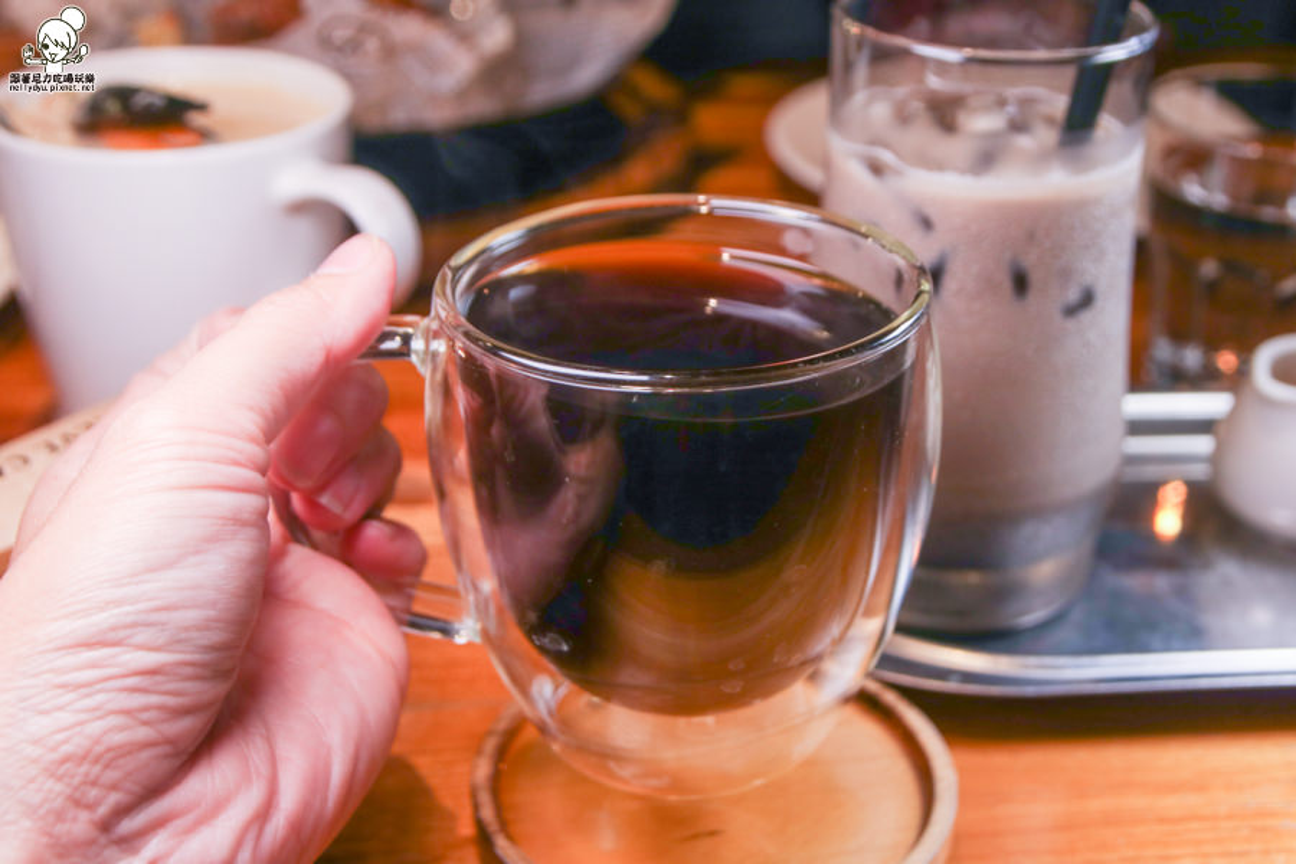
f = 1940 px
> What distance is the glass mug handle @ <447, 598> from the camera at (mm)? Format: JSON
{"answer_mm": 357}
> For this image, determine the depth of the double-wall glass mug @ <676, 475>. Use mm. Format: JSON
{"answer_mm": 308}
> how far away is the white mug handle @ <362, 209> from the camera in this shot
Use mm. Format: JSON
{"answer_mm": 459}
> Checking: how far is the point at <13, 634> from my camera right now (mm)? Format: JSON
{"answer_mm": 297}
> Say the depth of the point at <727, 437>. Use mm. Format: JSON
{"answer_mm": 304}
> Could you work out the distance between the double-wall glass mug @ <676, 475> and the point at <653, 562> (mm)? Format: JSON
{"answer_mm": 17}
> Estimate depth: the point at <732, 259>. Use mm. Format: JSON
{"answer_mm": 348}
